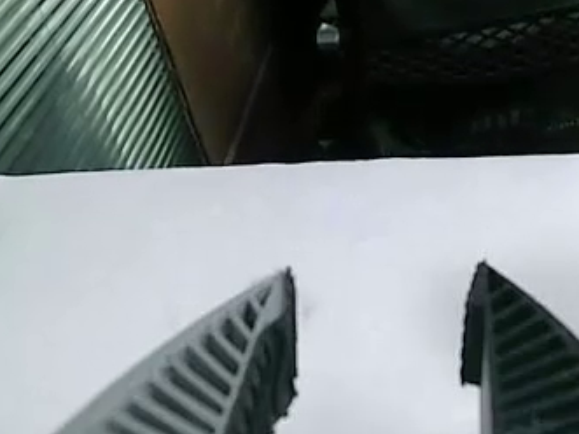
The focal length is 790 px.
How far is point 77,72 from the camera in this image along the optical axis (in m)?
1.022

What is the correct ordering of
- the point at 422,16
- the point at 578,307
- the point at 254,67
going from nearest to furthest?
1. the point at 578,307
2. the point at 422,16
3. the point at 254,67

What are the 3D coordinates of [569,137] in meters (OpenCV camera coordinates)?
(0.344, -0.097, 0.948)

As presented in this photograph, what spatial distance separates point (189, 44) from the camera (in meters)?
1.315

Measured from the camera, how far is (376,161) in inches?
25.43

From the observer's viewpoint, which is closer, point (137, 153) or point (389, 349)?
point (389, 349)

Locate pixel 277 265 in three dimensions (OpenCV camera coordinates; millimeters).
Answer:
(-9, 34, 577)

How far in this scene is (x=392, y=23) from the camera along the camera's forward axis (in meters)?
0.911

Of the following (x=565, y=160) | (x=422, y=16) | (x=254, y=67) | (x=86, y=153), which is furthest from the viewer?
(x=254, y=67)

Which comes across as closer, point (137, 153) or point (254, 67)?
point (137, 153)

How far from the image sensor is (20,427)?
1.688 feet

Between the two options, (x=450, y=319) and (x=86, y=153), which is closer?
(x=450, y=319)

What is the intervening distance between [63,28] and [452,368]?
715 millimetres

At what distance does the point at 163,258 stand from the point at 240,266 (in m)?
0.064

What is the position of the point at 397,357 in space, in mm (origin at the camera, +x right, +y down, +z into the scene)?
(68, 87, 497)

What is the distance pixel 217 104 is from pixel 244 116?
0.451ft

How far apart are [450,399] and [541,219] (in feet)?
0.538

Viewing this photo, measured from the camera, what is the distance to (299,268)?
569 millimetres

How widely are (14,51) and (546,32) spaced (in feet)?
1.989

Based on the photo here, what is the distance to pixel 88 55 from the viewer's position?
1046 mm

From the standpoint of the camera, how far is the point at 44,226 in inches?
26.05

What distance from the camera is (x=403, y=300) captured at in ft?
1.741

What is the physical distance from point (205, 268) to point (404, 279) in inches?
5.79
